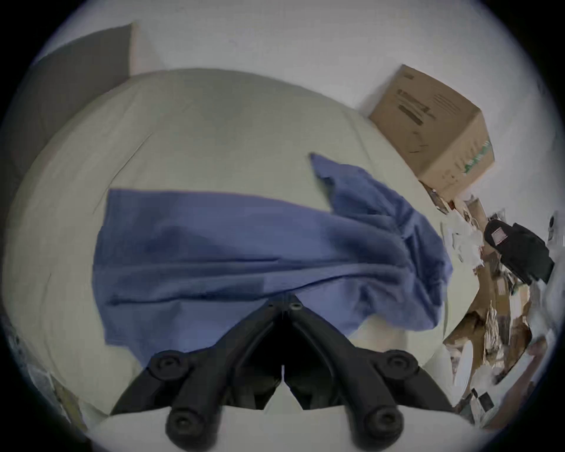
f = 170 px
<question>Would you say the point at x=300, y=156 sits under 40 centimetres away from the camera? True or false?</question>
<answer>true</answer>
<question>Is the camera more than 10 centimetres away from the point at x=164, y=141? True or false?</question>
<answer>true</answer>
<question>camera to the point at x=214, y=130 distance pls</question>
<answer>26.1 centimetres</answer>
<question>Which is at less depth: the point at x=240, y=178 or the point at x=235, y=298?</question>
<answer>the point at x=235, y=298</answer>
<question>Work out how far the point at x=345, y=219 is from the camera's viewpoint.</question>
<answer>21.8 centimetres</answer>
